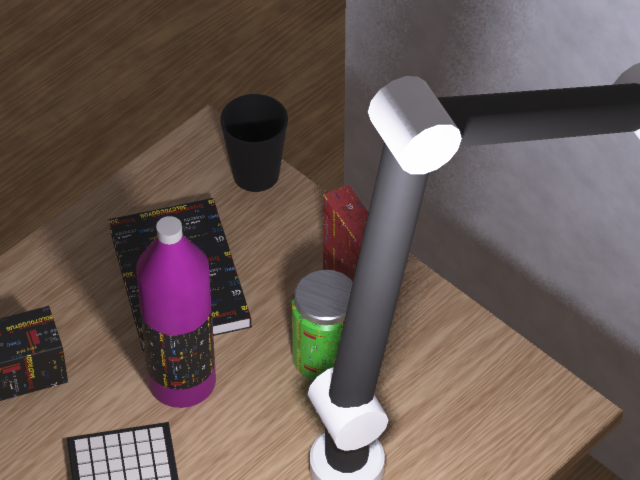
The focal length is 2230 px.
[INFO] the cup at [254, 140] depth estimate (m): 3.1
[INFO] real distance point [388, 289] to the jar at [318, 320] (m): 0.3
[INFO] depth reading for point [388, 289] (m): 2.5
